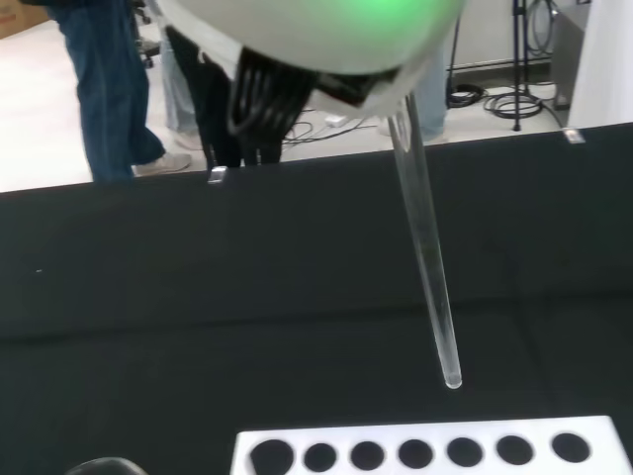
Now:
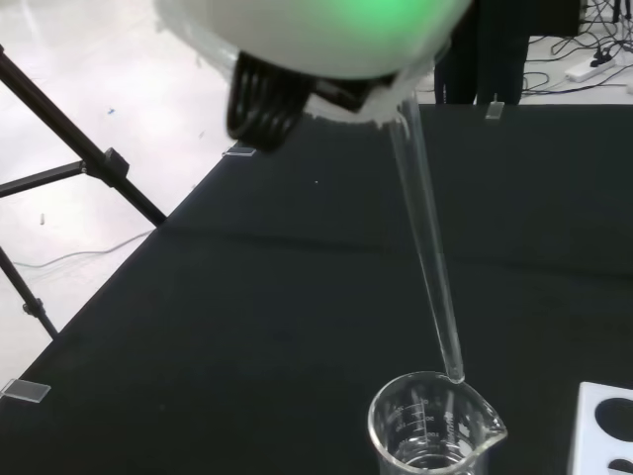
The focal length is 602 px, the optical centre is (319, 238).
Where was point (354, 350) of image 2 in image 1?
[64, 446]
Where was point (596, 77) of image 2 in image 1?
[352, 121]
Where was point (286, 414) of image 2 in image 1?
out of view
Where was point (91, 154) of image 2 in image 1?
out of view
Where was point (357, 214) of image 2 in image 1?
[78, 298]
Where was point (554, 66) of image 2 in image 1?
[316, 115]
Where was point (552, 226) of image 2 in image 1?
[259, 279]
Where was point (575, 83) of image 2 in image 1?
[335, 129]
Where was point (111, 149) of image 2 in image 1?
out of view
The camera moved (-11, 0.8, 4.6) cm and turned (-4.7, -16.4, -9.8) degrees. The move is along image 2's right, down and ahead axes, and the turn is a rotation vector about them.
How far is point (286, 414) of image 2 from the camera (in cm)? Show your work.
Same point in image 1: out of view, so can't triangulate
Depth by eye ≈ 47.1 cm
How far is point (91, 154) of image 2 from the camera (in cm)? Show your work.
Same point in image 1: out of view, so can't triangulate
Depth by eye ≈ 68.3 cm
